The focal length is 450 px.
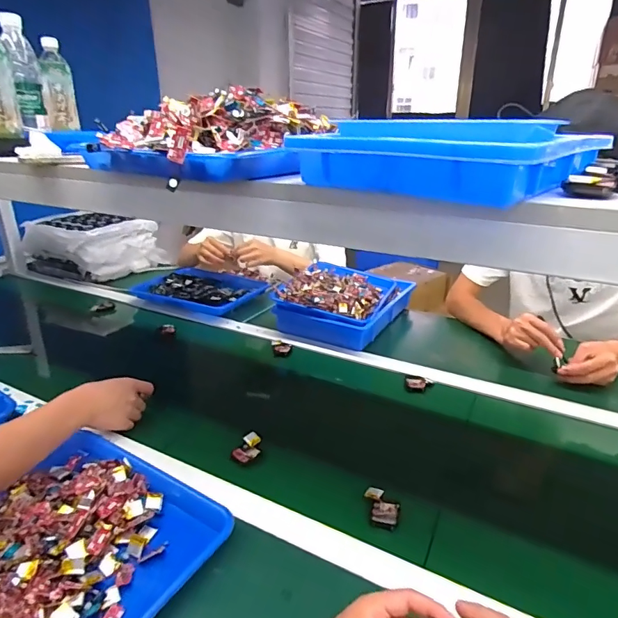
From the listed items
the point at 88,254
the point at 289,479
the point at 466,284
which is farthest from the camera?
the point at 88,254

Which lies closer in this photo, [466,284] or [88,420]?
[88,420]

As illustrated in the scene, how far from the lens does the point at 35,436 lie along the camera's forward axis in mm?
586

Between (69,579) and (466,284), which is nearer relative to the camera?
(69,579)

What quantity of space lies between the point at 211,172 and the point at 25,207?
1254 millimetres

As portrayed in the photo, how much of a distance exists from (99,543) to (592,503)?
3.676 ft

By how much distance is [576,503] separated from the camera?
111.4 cm

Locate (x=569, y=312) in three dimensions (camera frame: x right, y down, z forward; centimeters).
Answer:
(60.8, 0.6, 102.2)

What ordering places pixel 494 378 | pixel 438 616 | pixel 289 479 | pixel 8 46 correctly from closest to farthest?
pixel 438 616, pixel 289 479, pixel 8 46, pixel 494 378

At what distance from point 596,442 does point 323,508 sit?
0.873 m

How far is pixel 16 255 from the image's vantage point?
1437 mm

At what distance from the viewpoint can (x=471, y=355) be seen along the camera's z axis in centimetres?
99.6

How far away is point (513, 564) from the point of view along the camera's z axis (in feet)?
1.708

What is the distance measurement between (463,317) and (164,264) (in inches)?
38.41

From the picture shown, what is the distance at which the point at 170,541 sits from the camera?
53.9 centimetres

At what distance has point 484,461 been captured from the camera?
120.9 cm

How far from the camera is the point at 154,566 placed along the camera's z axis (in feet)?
1.673

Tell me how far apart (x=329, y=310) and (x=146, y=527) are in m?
0.554

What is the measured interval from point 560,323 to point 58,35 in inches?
66.87

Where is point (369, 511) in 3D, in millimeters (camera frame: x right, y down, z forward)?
(79, 259, 578)

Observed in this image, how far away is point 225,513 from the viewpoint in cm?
54.3

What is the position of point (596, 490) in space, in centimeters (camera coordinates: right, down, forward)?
(71.0, 44.9, 109.8)

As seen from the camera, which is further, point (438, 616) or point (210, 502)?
point (210, 502)
